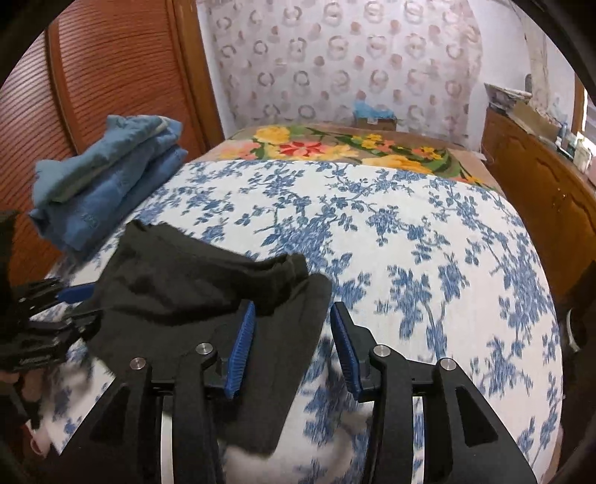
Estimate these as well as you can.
**Question:** Find the depth of pixel (x=281, y=343).
**Answer:** About 4.8 inches

**Question:** Which of pixel (x=360, y=381) and pixel (x=414, y=146) is at the greater distance from the camera?
**Answer:** Pixel (x=414, y=146)

**Question:** Tell which is farther away: pixel (x=386, y=236) or pixel (x=212, y=102).
**Answer:** Pixel (x=212, y=102)

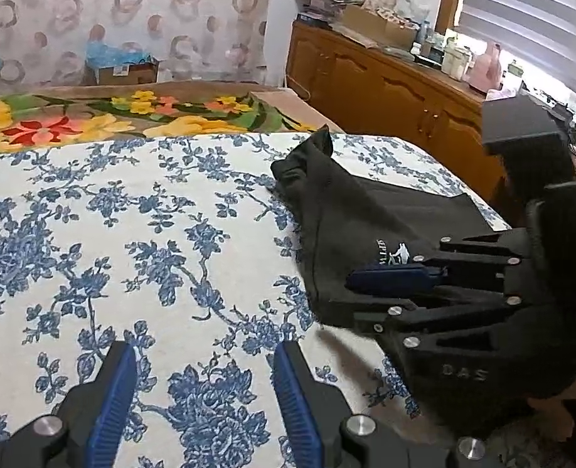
**Question:** Find the depth of pixel (x=276, y=7).
**Answer:** About 78.6 inches

**Question:** Which of pixel (x=202, y=29) and pixel (x=394, y=219) is at the greater distance from the camera?
**Answer:** Pixel (x=202, y=29)

**Question:** Tell which is farther away: pixel (x=85, y=74) or pixel (x=468, y=175).
**Answer:** Pixel (x=85, y=74)

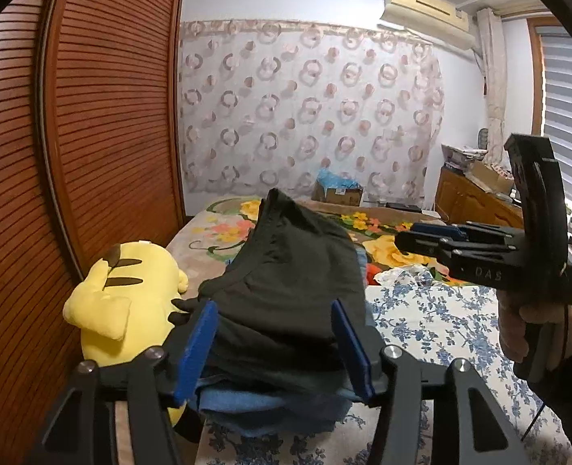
**Question:** Find the depth of pixel (x=193, y=166).
**Answer:** About 79.3 inches

**Question:** Which of pixel (x=372, y=359) and pixel (x=137, y=253) is at the greater distance from the camera?
**Answer:** Pixel (x=137, y=253)

**Question:** Tell which is farther away: pixel (x=235, y=245) or pixel (x=342, y=118).
**Answer:** Pixel (x=342, y=118)

